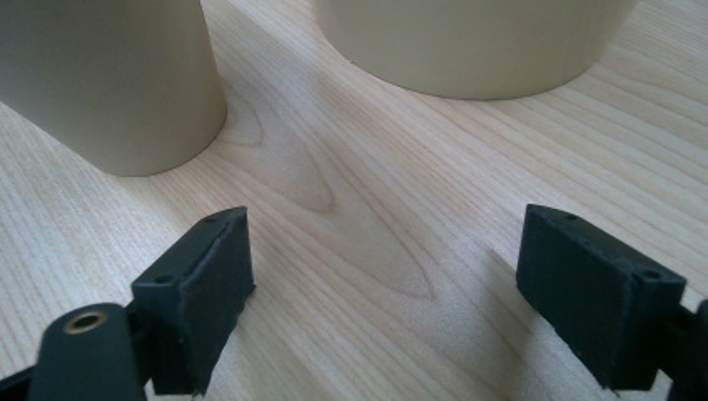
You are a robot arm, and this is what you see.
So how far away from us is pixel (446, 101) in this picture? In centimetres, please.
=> About 13.7 centimetres.
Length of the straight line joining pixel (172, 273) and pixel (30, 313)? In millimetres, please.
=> About 71 millimetres.
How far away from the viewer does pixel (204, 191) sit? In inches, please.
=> About 4.6 inches.
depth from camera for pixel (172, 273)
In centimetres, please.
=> About 6.1 centimetres.
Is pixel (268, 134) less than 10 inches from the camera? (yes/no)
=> Yes.
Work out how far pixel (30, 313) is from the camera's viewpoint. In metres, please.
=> About 0.099 metres.
